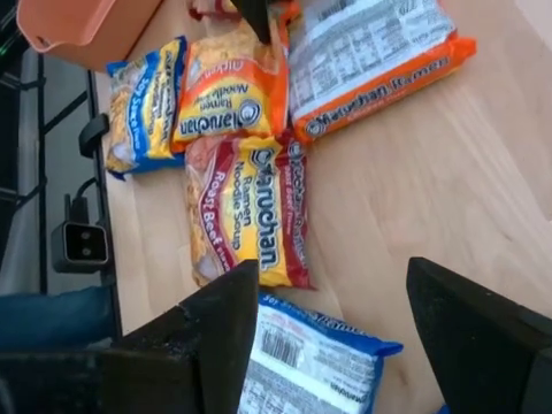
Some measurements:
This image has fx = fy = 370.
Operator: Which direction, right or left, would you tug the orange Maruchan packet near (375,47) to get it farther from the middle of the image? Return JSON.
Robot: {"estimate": "right"}
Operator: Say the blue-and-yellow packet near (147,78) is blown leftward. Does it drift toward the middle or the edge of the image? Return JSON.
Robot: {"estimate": "the edge"}
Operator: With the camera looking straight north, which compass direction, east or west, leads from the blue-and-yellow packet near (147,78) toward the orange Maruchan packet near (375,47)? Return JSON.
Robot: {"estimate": "east"}
